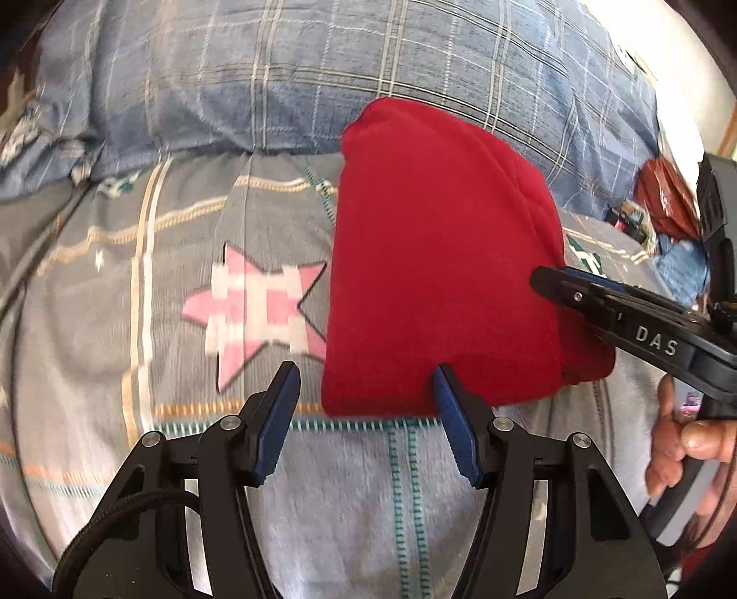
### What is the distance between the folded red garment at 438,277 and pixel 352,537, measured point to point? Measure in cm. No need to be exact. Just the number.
13

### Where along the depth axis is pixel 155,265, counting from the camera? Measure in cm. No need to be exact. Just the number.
16

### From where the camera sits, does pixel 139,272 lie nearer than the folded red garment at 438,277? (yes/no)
no

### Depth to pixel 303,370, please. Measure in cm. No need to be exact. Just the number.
14

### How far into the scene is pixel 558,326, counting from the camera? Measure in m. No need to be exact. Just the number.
0.13

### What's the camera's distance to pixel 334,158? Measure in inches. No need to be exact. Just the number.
12

